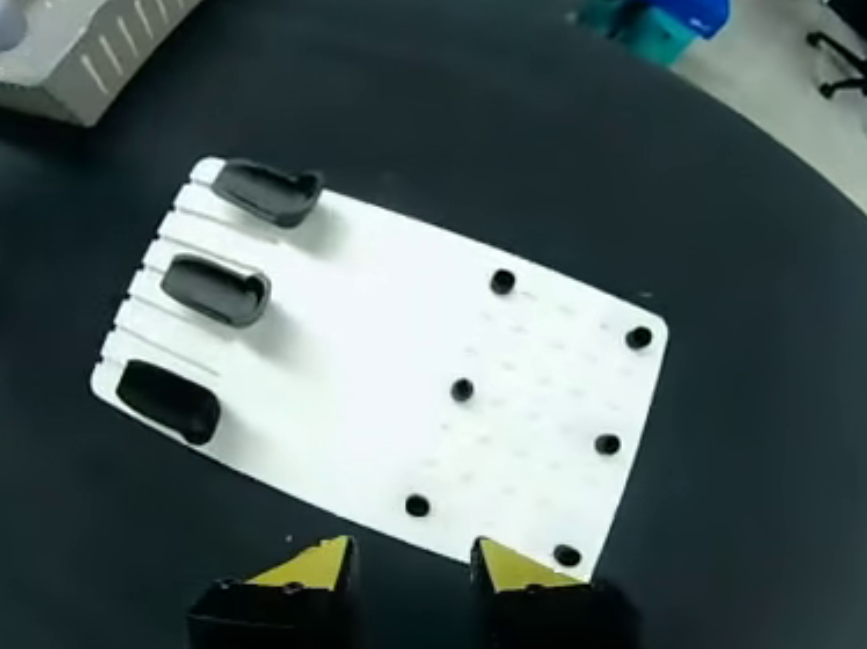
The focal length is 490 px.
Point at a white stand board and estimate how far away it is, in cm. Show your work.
Position in the image: (341, 413)
Edges: (329, 510), (434, 228)
Apparent size = √((434 − 329)² + (510 − 228)²) = 301 px
True size ≈ 15.8 cm
Distance = focal length × true size ÷ apparent size = 490 × 15.8 ÷ 301 = 25.7 cm
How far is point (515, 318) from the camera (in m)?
0.25
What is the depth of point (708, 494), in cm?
24.0
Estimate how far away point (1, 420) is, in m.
0.24
